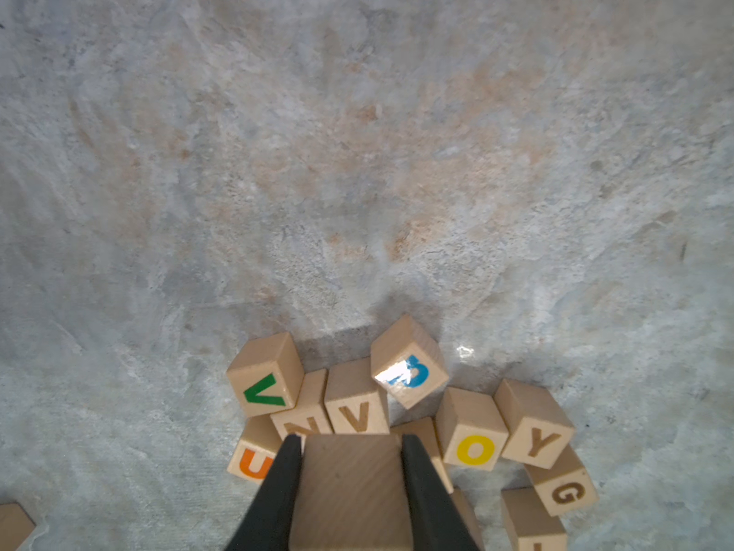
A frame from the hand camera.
1. What distance separates the spot at x=226, y=129 from the camera? Reply in plain English.
Roughly 150 millimetres.
2. What depth does the camera see the spot at x=330, y=325 at? Reply in plain English.
Depth: 183 millimetres.
3. How far is the spot at x=674, y=427 from me, looking through this camera? Reply in plain English.
About 202 millimetres from the camera.
4. What's the distance between the spot at x=519, y=393 and the spot at x=674, y=427? Reply in plain English.
My estimate is 115 millimetres.
5. Could you estimate how far the spot at x=519, y=393 is from the camera? Reply in plain English.
That's 180 millimetres.
6. Depth estimate for the spot at x=113, y=243, please. Reply in plain English.
171 millimetres.
